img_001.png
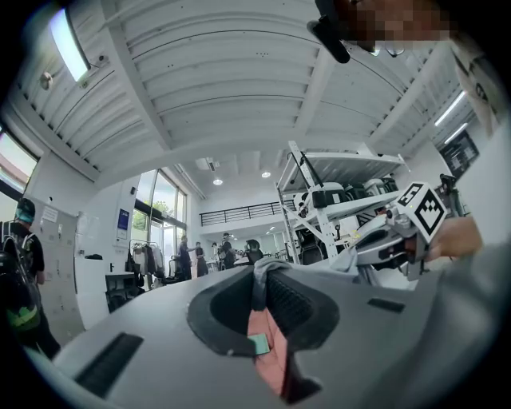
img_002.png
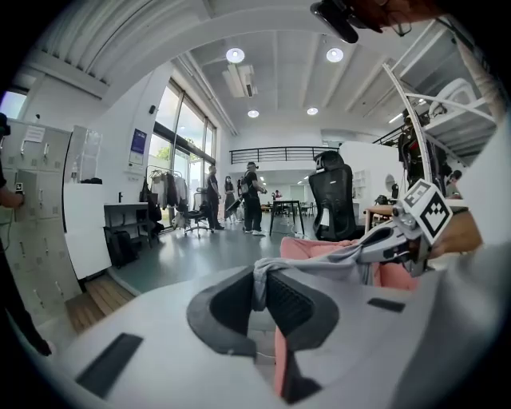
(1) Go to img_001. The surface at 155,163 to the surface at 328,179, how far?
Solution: 2.35 meters
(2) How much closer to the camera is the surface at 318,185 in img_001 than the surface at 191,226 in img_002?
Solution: 2.30 meters
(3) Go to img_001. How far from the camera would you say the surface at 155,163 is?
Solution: 1.44 meters
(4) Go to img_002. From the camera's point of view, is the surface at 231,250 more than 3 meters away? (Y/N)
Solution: N
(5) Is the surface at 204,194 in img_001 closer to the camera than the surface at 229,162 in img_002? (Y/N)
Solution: N
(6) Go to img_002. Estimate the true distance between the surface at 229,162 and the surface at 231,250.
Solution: 5.63 meters
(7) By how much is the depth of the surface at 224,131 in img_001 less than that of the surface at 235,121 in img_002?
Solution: 4.47 meters
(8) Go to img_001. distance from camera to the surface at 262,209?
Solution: 7.54 meters
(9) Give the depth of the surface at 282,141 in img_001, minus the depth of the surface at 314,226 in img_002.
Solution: 0.32 meters
